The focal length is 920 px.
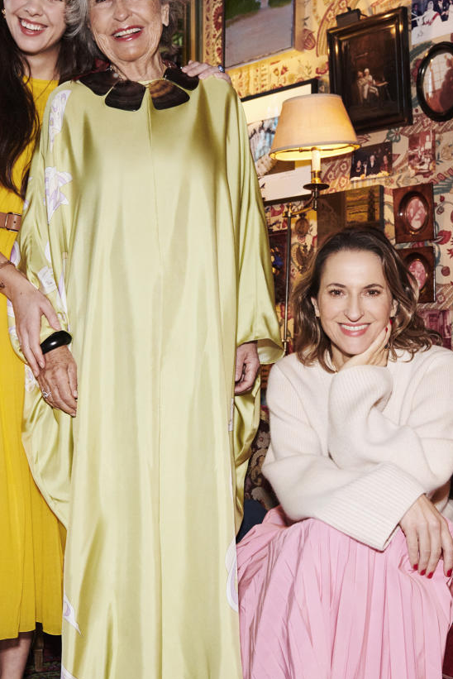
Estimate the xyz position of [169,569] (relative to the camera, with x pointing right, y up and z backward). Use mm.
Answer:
(-110, -439, -1726)

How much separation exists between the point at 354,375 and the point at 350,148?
1516 mm

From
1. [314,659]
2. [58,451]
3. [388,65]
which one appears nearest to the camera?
[314,659]

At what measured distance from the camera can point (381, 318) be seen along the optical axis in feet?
6.19

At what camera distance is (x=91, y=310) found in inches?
68.9

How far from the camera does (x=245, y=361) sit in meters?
1.93

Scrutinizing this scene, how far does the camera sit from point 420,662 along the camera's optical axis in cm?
158

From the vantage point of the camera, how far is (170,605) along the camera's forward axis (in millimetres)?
1717

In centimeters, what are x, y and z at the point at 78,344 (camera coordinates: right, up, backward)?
(-29, -1, -177)

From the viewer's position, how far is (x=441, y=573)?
1.66m

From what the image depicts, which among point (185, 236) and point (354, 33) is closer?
point (185, 236)

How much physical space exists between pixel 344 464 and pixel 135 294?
1.70 ft

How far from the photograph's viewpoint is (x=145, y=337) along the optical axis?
1746mm

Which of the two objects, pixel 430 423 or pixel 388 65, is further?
pixel 388 65

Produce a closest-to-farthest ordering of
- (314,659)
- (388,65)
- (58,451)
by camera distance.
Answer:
1. (314,659)
2. (58,451)
3. (388,65)

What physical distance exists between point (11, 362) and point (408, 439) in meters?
0.88

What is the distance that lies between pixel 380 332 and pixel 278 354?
240 mm

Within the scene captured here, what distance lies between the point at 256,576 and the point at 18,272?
78cm

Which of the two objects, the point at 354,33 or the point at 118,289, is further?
the point at 354,33

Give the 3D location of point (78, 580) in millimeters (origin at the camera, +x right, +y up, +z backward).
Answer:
(-277, -452, -1695)

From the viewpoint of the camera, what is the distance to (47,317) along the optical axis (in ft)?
5.95

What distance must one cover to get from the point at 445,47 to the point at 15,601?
2.09m

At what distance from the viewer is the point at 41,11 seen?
78.7 inches
